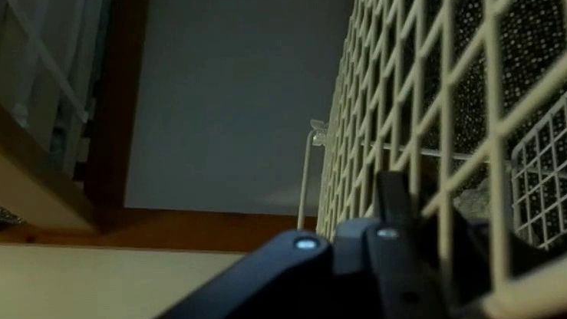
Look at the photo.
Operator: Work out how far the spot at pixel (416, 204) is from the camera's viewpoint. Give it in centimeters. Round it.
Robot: about 15 cm
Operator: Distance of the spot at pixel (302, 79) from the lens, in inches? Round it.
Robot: about 51 in
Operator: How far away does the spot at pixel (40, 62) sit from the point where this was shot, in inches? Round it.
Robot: about 31 in
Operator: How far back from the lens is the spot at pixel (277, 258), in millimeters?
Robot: about 114 mm
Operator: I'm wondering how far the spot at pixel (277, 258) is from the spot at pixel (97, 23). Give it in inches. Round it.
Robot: about 43 in
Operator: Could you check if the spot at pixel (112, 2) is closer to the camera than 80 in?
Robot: yep
